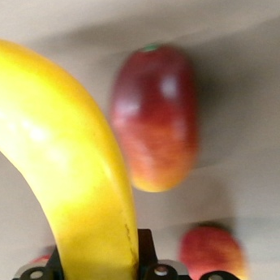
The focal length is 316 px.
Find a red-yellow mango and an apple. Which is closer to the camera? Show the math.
Red-yellow mango: at (156, 119), depth ~ 21.8 cm
Apple: at (211, 252), depth ~ 28.8 cm
Depths: 21.8 < 28.8
Answer: red-yellow mango
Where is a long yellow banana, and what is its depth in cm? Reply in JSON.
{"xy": [47, 140], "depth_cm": 9.8}
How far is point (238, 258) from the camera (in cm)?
29.3
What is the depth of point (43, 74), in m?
0.103
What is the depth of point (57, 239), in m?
0.114
